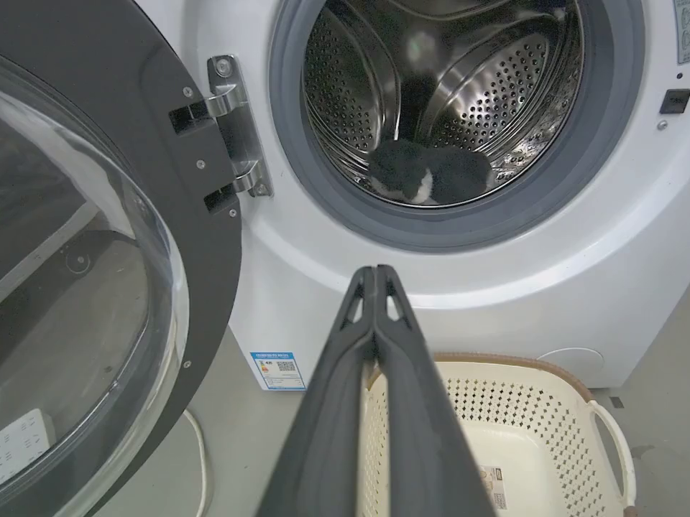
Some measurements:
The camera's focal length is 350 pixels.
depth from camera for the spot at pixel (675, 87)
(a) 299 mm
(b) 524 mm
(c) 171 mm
a
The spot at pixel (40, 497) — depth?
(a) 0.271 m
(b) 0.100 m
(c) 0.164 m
a
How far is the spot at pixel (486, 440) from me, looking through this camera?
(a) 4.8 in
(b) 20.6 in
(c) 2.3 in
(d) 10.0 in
b
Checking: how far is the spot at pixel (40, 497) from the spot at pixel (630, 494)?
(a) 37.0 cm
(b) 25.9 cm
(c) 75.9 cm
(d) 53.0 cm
d
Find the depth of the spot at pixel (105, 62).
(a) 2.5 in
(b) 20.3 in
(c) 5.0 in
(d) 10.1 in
d
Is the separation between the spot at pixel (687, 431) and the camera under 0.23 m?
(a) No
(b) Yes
a
